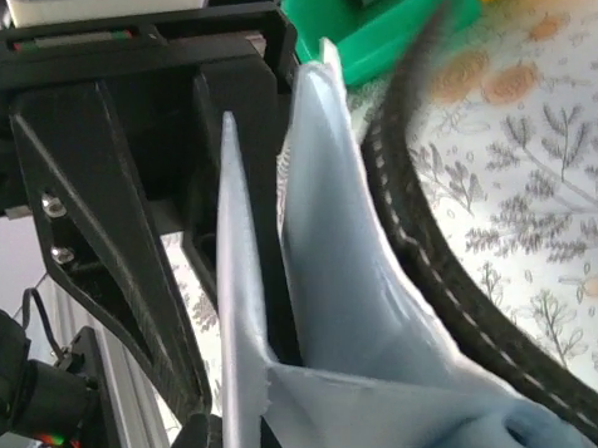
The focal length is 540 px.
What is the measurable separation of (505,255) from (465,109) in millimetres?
108

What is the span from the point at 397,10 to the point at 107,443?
1.238 feet

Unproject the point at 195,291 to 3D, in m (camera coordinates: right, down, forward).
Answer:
(-0.088, 0.057, 0.447)

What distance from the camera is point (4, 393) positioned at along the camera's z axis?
37.1 cm

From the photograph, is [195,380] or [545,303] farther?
[545,303]

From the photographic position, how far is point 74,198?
11.1 centimetres

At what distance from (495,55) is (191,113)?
0.266 metres

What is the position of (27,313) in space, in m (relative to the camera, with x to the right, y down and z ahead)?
(-0.351, 0.115, 0.651)

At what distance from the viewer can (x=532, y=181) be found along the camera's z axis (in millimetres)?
292

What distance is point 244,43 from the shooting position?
14.7 cm

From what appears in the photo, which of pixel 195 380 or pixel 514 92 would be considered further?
pixel 514 92

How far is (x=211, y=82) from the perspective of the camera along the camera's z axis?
0.132 meters

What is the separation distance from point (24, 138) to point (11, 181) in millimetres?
44

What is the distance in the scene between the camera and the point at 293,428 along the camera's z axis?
0.306ft

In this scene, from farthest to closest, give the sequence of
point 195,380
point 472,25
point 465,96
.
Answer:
point 472,25
point 465,96
point 195,380

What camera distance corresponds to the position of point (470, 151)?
32.8 cm

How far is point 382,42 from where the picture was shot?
377 mm

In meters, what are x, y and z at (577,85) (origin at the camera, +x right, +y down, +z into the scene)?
(0.141, -0.071, 0.303)

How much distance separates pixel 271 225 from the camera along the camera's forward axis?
0.123 metres

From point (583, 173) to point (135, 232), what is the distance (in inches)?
9.25

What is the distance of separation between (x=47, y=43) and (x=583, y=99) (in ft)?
0.870

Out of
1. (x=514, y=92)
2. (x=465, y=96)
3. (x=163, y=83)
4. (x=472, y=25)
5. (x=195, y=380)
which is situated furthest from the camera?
(x=472, y=25)

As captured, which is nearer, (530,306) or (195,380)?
(195,380)
